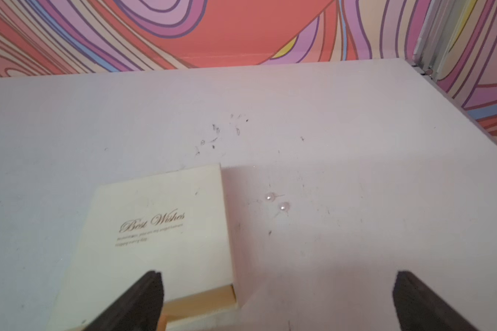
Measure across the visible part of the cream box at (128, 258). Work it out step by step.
Physical span: about 9.0 cm
Edges: (69, 266), (230, 246)
Span in pixels = sqrt((230 - 69)^2 + (266 - 246)^2) = 162 px
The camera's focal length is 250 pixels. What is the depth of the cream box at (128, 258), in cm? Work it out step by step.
Distance = focal length * physical span / span in pixels = 250 * 9.0 / 162 = 13.9 cm
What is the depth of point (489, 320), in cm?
15.3
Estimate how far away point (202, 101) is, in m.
0.33
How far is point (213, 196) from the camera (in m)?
0.17
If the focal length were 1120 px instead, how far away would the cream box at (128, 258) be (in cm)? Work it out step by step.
Distance = focal length * physical span / span in pixels = 1120 * 9.0 / 162 = 62.2 cm
